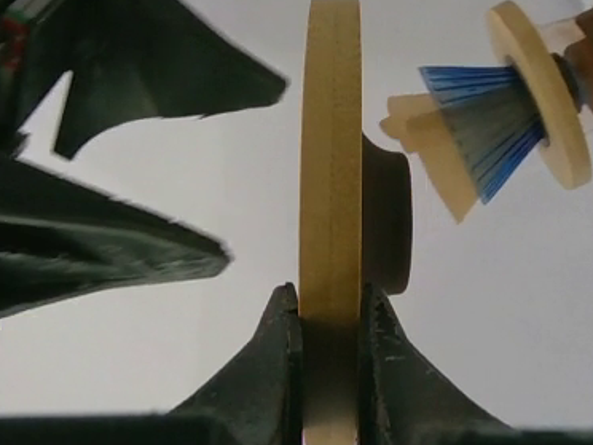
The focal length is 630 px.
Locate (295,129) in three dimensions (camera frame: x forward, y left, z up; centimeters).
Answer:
(75.0, 0.0, 11.1)

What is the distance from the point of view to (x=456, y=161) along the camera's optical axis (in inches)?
13.46

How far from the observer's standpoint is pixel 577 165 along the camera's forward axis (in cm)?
33.0

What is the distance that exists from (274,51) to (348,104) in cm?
65.8

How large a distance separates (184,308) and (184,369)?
77mm

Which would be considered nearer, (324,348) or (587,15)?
(324,348)

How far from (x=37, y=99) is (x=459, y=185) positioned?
21.9cm

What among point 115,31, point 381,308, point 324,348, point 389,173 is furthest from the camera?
point 115,31

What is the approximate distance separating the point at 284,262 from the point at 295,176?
0.343ft

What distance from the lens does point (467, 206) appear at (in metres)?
0.358

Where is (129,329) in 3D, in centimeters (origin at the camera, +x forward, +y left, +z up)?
(81.6, 21.1, -13.6)

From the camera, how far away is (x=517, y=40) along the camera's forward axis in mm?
320

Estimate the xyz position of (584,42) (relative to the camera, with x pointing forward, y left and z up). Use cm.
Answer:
(32.6, -15.6, 9.8)

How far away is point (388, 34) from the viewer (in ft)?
2.352

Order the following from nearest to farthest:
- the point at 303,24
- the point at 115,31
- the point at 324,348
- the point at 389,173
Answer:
the point at 324,348 < the point at 389,173 < the point at 115,31 < the point at 303,24

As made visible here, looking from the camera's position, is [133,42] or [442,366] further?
[442,366]

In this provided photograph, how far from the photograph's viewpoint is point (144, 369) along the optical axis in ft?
2.667

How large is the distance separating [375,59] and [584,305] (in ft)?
1.201

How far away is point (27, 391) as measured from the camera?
2.813 feet

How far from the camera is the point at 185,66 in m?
0.240

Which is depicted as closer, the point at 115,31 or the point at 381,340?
the point at 381,340

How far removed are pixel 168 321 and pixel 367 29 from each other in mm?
433

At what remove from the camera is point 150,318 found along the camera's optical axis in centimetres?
80.8
